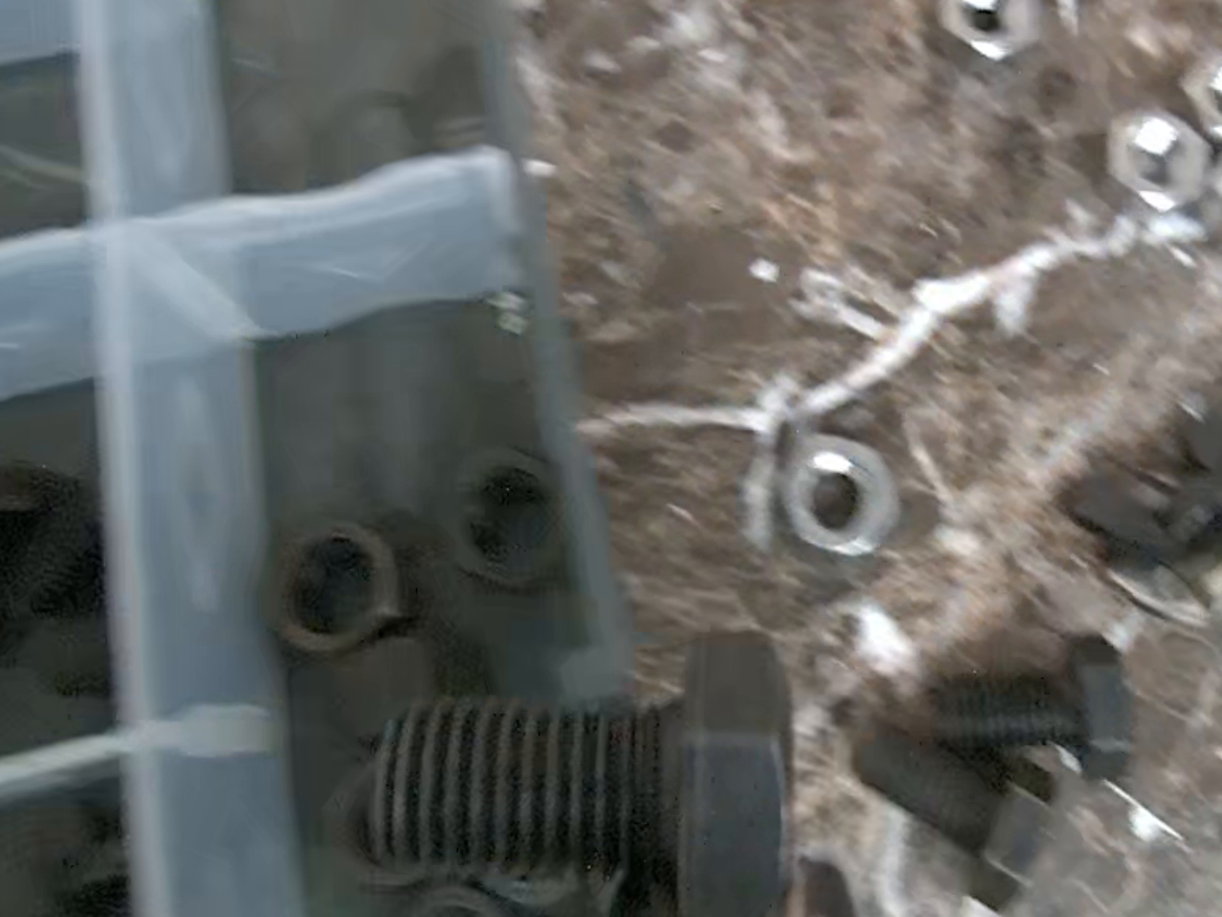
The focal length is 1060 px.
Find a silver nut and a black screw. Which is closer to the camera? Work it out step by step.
Silver nut: pixel (992, 10), depth ≈ 25.1 cm
Black screw: pixel (1076, 706), depth ≈ 19.1 cm
Depths: 19.1 < 25.1
Closer: black screw
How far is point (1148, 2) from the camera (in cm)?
26.0
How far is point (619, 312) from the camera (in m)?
0.229
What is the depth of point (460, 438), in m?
0.216
